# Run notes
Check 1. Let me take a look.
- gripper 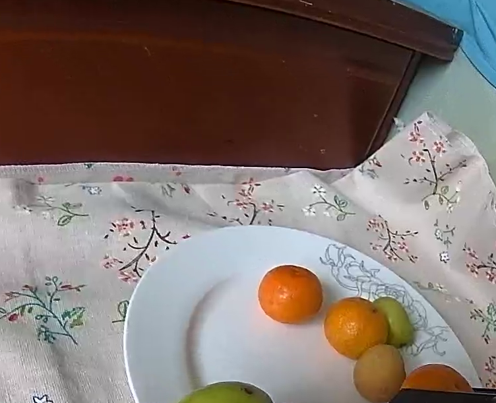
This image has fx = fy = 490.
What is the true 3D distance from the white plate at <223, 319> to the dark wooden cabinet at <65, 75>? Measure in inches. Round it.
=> 6 in
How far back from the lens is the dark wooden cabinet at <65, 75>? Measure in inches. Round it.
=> 10 in
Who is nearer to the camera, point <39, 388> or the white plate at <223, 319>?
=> point <39, 388>
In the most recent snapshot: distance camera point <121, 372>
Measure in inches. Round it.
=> 8 in
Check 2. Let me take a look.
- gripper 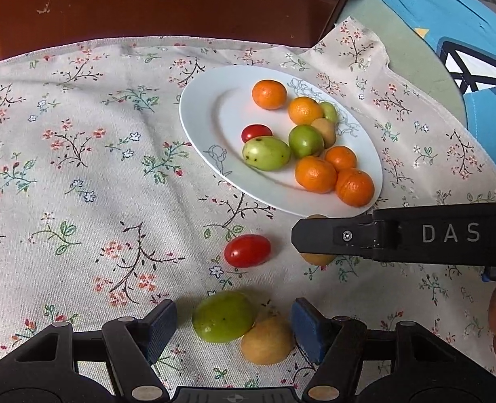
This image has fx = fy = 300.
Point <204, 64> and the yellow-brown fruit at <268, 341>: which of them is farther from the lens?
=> point <204, 64>
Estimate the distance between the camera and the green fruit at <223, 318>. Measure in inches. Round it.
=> 6 in
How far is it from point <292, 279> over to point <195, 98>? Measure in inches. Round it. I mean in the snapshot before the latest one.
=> 5 in
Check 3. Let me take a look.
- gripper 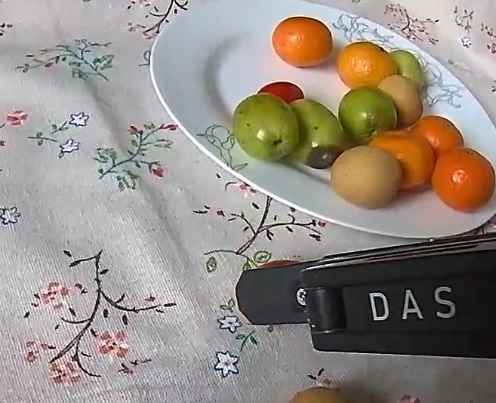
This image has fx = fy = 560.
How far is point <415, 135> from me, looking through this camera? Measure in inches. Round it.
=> 10 in
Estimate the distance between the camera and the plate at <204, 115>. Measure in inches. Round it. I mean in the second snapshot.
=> 10 in
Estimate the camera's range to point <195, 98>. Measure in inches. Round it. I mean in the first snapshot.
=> 12 in
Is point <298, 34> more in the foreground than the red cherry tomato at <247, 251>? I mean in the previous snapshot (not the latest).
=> no
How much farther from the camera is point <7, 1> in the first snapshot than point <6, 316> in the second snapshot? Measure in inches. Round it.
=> 4 in
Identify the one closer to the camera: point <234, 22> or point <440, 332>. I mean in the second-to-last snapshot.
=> point <440, 332>
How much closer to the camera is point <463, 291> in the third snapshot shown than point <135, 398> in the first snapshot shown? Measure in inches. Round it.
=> 3 in
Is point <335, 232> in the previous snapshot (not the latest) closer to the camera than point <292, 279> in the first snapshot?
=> yes
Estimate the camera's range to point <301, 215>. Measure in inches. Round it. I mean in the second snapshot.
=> 8 in
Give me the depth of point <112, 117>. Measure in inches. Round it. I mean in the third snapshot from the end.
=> 12 in
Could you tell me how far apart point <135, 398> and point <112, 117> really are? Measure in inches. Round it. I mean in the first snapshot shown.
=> 7 in
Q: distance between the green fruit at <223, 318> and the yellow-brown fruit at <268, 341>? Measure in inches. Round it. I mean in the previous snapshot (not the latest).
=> 1 in
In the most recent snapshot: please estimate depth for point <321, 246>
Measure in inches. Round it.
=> 9 in
